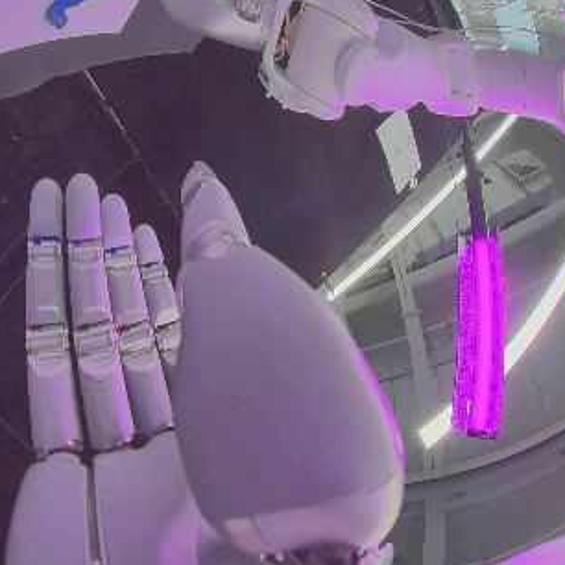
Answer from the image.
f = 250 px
[request] What is the true 3D distance from point 137,187 to point 418,150 in mm?
[reply] About 1375 millimetres.
[request] Please report the distance between the lens and point 6,329. [mm]
[reply] About 359 millimetres.
[request] Work out how far point 432,333 is from point 390,357. [mm]
[reply] About 578 millimetres.
[request] Please report the distance between the lens and point 436,329. [mm]
[reply] About 2804 millimetres.
[request] Guess how far point 168,37 is from the lens. [mm]
[reply] About 414 millimetres.
[request] Pick the farther one: point 432,333 or point 418,150.
[reply] Point 432,333.
[request] Camera-to-point 390,357 range in mm?
[reply] About 3038 millimetres.
